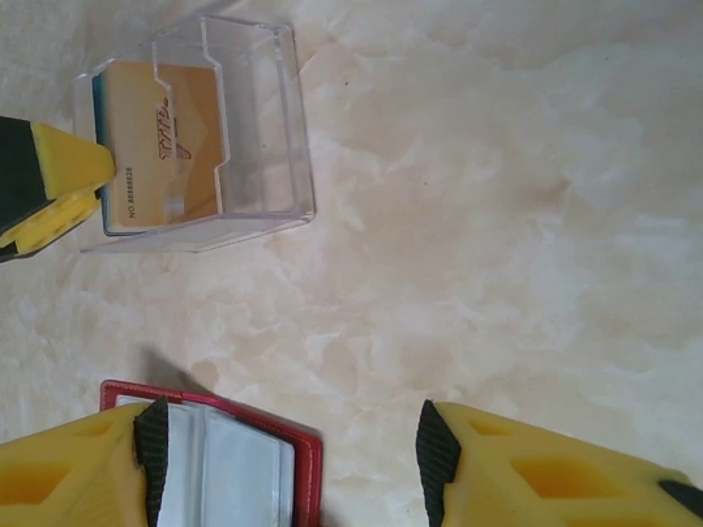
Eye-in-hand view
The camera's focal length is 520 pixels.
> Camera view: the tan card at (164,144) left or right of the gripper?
left
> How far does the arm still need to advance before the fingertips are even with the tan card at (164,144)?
7.3 in
